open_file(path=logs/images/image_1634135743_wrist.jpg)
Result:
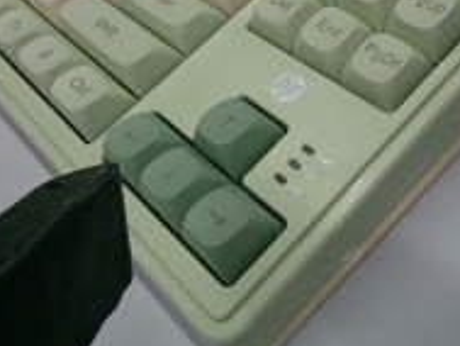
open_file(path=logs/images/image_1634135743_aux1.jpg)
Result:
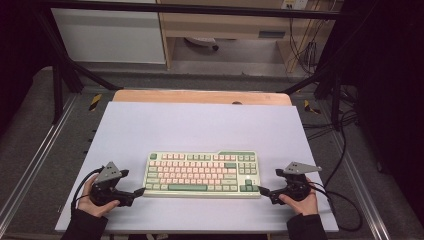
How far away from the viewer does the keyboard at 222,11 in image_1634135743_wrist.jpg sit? It's 16.6 centimeters away.
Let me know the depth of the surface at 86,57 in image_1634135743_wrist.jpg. Close to 17.5 centimeters.
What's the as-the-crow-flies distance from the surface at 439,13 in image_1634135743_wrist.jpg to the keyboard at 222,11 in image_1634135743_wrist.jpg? Roughly 6.9 centimeters in a straight line.
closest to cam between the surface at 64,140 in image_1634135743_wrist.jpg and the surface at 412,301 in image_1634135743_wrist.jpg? The surface at 412,301 in image_1634135743_wrist.jpg is closer to the camera.
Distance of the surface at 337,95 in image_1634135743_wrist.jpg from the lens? The depth is 13.5 centimeters.
